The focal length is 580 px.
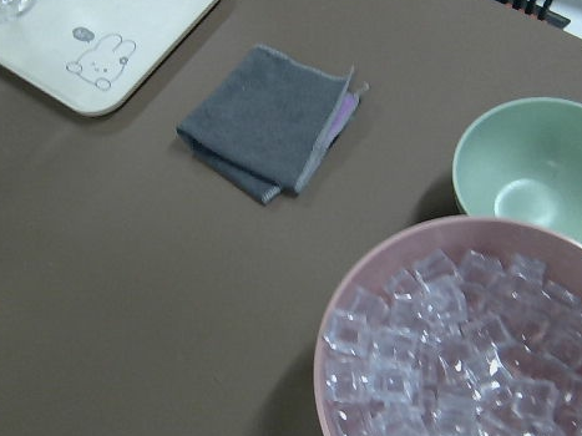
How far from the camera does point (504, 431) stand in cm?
34.9

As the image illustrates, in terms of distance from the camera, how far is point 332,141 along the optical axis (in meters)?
0.514

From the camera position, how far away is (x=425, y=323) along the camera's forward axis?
369mm

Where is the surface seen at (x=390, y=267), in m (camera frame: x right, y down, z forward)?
(0.064, 0.032, 0.374)

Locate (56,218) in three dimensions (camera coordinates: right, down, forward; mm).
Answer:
(-207, 0, 502)

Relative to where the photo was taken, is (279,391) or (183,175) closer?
(279,391)

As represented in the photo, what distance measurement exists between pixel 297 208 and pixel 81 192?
0.196 m

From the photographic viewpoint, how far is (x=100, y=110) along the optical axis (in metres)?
0.541

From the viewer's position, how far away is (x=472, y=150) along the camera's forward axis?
44.9 cm

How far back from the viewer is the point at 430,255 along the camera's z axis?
384 millimetres

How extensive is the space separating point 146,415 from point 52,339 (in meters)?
0.102

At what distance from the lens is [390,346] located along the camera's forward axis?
353 mm

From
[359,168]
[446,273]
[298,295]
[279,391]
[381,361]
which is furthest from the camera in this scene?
[359,168]

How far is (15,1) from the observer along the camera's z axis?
2.056 ft

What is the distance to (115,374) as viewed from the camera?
1.423ft

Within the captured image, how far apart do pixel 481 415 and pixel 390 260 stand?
10.8cm

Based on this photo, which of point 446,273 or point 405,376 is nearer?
point 405,376

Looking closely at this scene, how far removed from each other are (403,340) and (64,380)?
26.1cm

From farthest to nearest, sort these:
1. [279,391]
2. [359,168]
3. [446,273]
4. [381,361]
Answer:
1. [359,168]
2. [279,391]
3. [446,273]
4. [381,361]

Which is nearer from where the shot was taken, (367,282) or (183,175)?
(367,282)

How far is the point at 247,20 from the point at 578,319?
412 mm

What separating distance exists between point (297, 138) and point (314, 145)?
1.7 cm

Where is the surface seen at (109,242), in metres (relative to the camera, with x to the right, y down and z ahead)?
(-0.156, 0.021, 0.487)
